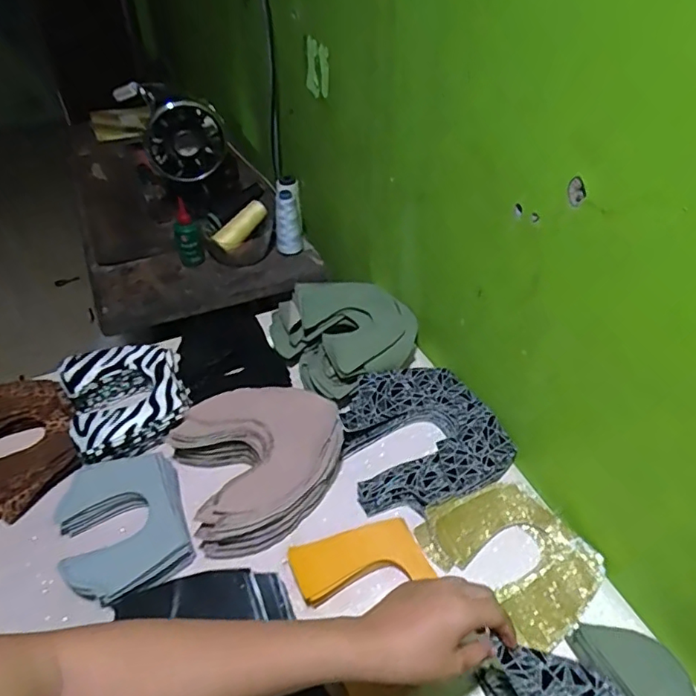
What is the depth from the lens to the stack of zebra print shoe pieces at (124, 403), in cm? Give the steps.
Edge pixels: (69, 426), (191, 402)
Actual size across the view ≈ 15.9 cm
Size in pixels = sqrt((191 - 69)^2 + (426 - 402)^2) = 124 px
Focal length ≈ 540 px
Distance = focal length * actual size / size in pixels = 540 * 15.9 / 124 = 69.2 cm
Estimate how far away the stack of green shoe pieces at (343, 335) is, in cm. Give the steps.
Edge pixels: (270, 334), (417, 334)
Actual size across the view ≈ 20.8 cm
Size in pixels = 417 - 270 = 147 px
Distance = focal length * actual size / size in pixels = 540 * 20.8 / 147 = 76.4 cm
